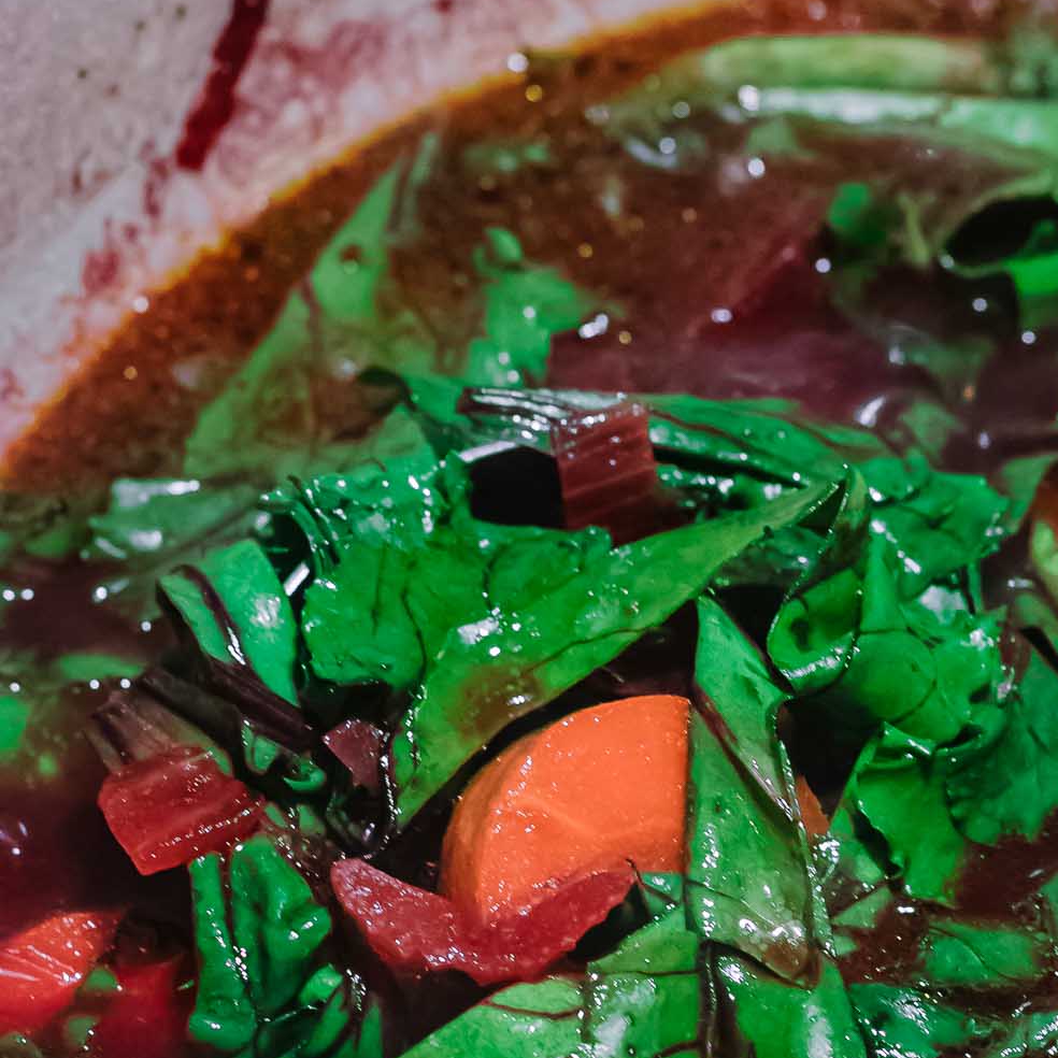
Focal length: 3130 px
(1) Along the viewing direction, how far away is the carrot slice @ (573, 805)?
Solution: 0.375 m.
